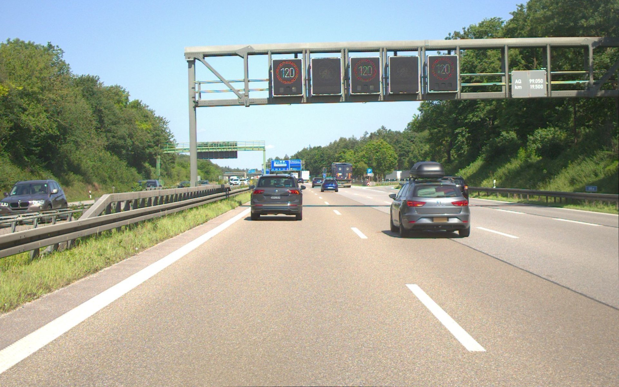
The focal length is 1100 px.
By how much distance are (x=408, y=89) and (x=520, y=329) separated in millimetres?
43465

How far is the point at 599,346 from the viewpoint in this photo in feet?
32.2

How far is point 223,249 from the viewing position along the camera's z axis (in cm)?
2282

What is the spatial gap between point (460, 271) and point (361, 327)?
666 centimetres

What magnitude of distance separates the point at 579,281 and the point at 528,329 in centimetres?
497

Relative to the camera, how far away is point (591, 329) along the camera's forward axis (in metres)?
10.9

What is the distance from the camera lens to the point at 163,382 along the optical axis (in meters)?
8.09

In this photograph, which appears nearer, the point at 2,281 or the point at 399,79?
the point at 2,281

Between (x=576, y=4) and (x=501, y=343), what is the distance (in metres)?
65.7

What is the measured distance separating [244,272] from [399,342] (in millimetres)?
7380

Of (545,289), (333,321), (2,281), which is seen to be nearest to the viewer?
(333,321)

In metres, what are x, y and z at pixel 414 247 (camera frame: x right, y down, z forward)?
(2.27, 1.21, 23.40)

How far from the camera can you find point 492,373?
858 centimetres

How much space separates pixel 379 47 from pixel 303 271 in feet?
125

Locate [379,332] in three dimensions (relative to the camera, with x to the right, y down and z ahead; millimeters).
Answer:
(704, 1379, 10752)

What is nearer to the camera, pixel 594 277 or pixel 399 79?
pixel 594 277

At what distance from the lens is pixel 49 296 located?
13.6 meters

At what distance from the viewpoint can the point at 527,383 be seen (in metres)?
8.08

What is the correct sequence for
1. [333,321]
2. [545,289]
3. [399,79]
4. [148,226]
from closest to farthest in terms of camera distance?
[333,321], [545,289], [148,226], [399,79]

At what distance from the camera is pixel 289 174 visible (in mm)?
36853

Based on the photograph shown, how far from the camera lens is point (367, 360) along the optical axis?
9.14 m

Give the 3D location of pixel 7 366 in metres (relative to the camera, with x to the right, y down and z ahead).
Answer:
(-2.38, 1.40, 8.77)

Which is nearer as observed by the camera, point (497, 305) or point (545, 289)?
point (497, 305)
